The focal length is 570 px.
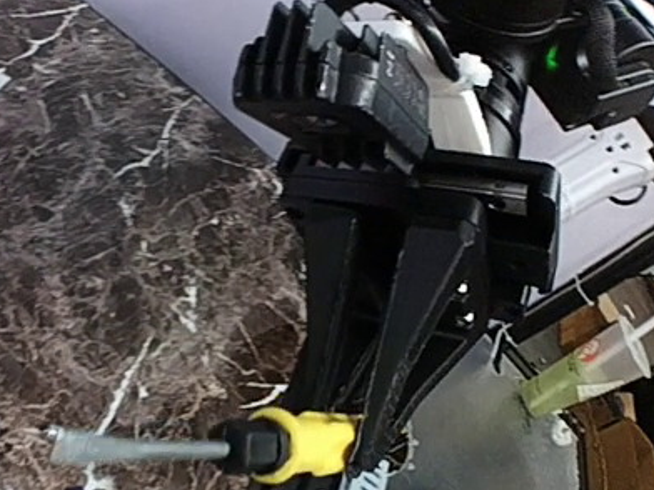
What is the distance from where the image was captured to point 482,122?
0.203m

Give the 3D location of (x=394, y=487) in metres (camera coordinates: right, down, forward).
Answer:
(0.066, 0.216, 0.484)

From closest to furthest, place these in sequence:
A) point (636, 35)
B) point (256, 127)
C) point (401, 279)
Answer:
1. point (401, 279)
2. point (636, 35)
3. point (256, 127)

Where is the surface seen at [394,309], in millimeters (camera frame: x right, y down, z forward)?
(21, 19, 174)

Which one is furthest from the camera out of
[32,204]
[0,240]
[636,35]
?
[32,204]

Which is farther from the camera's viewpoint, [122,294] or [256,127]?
[256,127]

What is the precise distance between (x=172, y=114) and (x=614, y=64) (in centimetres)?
45.3

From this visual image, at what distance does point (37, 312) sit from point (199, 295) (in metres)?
0.143

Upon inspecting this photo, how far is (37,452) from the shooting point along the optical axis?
0.288 meters

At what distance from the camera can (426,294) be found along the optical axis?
173 millimetres

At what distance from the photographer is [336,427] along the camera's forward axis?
0.159 m

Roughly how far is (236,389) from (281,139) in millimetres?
340

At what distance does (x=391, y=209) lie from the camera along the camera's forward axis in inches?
7.26

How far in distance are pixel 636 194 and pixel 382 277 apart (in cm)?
58.1

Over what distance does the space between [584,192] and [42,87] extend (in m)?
0.482

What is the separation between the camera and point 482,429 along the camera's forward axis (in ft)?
2.126

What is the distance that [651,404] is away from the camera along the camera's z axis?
9.609 feet

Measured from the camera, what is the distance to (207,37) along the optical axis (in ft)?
2.210

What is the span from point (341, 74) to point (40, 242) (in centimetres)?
32.8

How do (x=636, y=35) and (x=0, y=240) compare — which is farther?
(x=0, y=240)

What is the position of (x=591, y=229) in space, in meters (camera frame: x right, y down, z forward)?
(0.338, -0.025, 0.682)

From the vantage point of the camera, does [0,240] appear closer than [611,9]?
No

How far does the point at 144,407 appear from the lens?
359mm
